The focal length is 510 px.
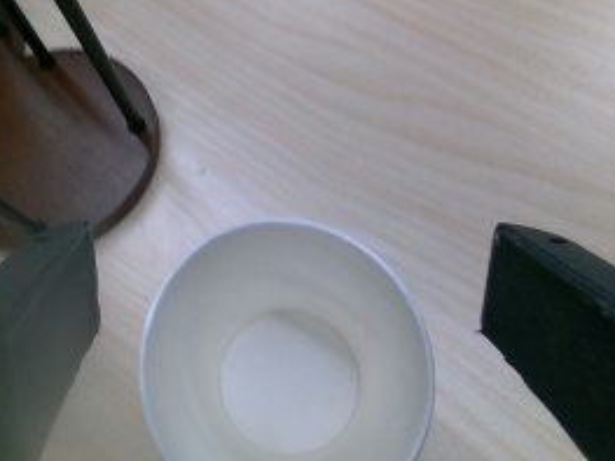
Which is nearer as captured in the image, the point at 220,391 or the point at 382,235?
the point at 220,391

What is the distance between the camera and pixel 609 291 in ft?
0.254

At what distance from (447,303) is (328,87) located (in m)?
0.112

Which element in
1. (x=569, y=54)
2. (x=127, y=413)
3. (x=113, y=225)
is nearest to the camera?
(x=127, y=413)

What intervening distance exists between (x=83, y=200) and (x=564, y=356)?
190 millimetres

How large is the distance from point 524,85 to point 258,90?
0.123 m

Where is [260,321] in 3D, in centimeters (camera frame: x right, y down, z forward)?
(-1.9, 3.7, 20.5)

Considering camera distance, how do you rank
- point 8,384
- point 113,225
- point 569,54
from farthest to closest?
point 569,54 → point 113,225 → point 8,384

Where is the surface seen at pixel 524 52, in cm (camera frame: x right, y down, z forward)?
(10.1, -8.4, 25.0)

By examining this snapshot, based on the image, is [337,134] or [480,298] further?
[337,134]

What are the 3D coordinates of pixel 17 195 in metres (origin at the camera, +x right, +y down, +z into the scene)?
(-0.129, -0.016, 0.212)

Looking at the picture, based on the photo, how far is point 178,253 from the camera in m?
0.215

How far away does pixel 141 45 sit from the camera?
25.4 centimetres

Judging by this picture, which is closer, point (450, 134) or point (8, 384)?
point (8, 384)

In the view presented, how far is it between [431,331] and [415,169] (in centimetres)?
7.0

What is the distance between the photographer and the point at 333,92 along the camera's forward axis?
24.3 centimetres

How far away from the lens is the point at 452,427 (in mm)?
193

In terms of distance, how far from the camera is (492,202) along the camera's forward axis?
224 millimetres

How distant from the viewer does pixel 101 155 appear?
21.9 centimetres

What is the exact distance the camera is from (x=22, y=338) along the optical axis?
2.51 inches

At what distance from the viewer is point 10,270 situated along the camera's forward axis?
0.074 m

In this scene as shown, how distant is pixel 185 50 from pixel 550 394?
0.227m

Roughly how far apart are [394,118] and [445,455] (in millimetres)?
141
